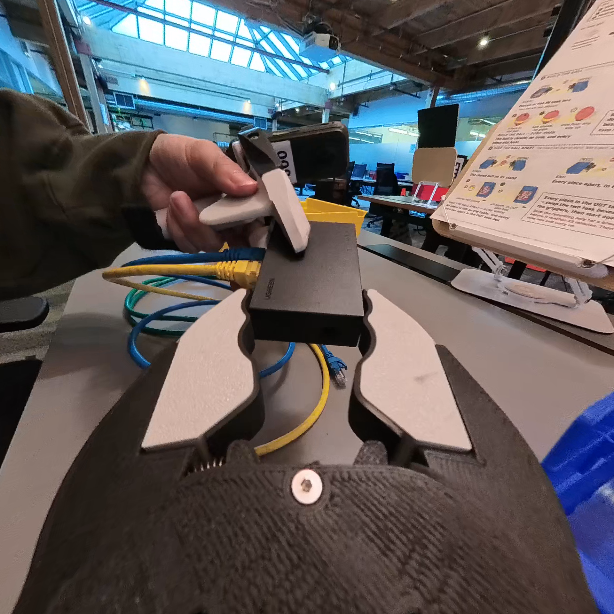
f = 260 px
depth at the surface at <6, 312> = 31 cm
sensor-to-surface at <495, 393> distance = 25 cm
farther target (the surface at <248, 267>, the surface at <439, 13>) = The surface at <439, 13>
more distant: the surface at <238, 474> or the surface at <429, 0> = The surface at <429, 0>
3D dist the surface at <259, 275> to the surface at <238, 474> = 9 cm
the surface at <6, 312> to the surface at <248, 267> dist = 37 cm
